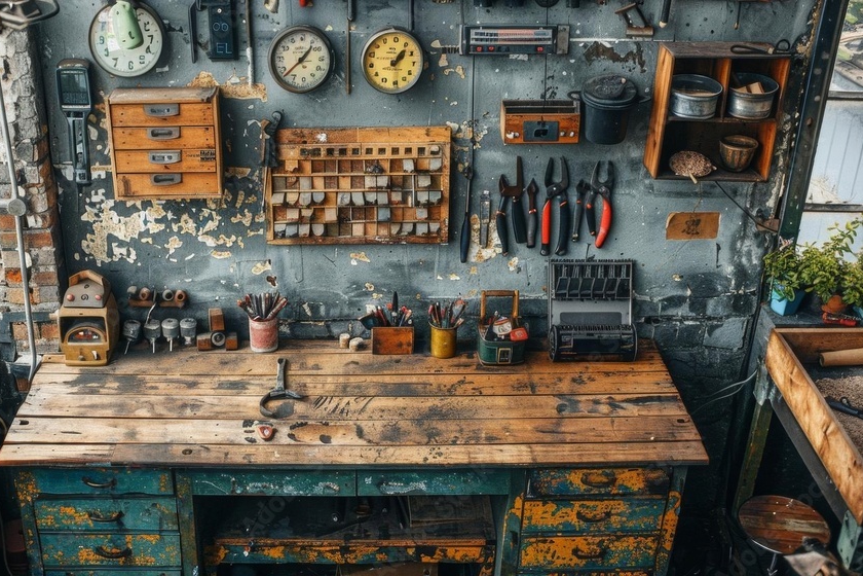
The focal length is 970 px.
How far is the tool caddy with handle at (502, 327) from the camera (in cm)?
400.8
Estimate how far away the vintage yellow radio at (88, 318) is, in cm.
398.4
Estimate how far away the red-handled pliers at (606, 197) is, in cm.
402.0
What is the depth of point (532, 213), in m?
4.05
